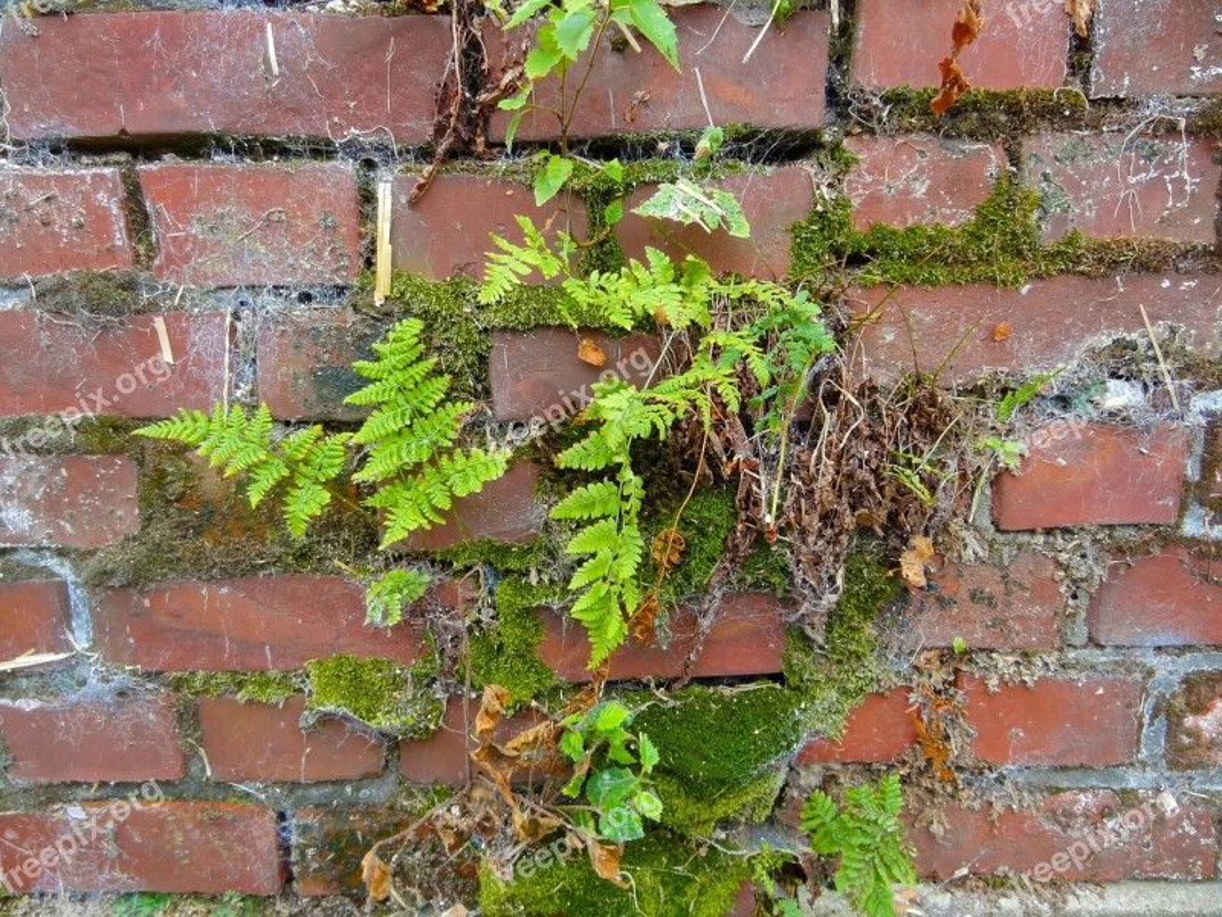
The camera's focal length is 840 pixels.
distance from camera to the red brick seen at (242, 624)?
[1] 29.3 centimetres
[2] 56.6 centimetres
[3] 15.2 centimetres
[2]
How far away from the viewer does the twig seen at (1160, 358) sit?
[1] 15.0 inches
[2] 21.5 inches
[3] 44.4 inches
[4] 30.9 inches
[2]
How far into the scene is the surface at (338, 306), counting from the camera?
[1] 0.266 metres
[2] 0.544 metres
[2]
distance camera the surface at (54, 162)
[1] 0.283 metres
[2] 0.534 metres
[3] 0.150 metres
[2]
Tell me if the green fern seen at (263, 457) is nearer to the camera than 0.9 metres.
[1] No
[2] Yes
[2]
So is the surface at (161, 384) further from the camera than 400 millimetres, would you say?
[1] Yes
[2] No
[1]
